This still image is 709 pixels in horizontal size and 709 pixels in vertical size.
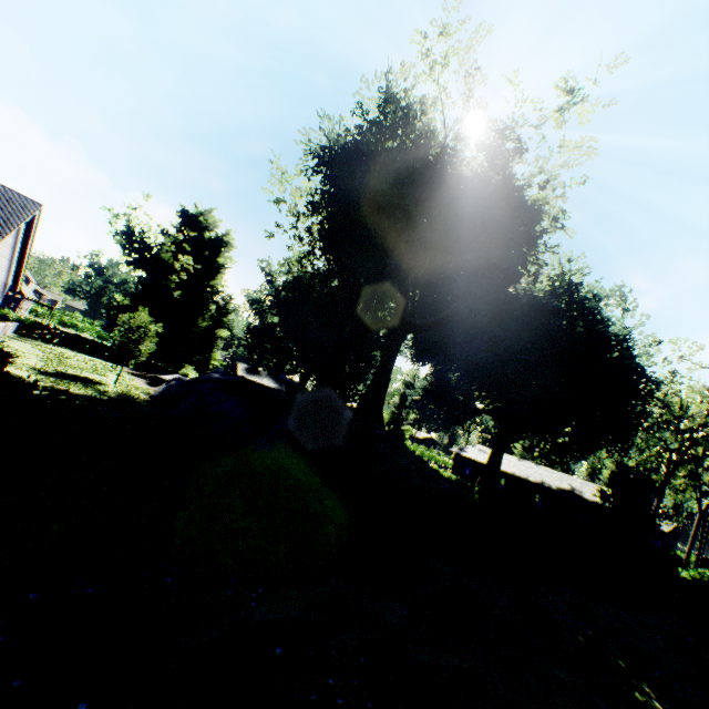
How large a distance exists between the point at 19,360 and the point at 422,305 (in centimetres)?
3084

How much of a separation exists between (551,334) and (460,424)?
14.3 m

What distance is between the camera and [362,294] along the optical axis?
3466cm

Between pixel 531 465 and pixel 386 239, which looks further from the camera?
pixel 531 465

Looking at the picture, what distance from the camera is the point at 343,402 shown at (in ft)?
39.9

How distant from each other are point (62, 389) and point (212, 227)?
134ft

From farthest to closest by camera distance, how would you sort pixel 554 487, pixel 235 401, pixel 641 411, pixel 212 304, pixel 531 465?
pixel 212 304 → pixel 531 465 → pixel 554 487 → pixel 641 411 → pixel 235 401

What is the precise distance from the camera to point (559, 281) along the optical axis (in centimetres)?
3083

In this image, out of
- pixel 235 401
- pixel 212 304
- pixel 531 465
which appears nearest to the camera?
pixel 235 401

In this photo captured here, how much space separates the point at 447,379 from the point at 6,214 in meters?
41.9

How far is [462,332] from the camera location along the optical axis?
123 ft

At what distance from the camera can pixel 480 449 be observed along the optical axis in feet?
174

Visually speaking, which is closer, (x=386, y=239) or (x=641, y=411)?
(x=386, y=239)

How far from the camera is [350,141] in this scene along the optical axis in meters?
28.5

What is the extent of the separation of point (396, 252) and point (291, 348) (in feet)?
132

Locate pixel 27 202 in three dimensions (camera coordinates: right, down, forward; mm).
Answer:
(-16232, -7553, 17578)

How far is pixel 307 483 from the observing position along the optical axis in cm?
768

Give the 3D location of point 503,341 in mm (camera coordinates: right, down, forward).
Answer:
(13417, -1147, 31922)

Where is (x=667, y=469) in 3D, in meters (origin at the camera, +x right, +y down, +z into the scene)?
(38.18, 13.99, 43.25)

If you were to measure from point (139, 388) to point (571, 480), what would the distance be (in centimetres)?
4700

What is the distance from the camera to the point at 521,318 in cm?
2962

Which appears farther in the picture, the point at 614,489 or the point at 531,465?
the point at 531,465

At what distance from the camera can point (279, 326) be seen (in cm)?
6431
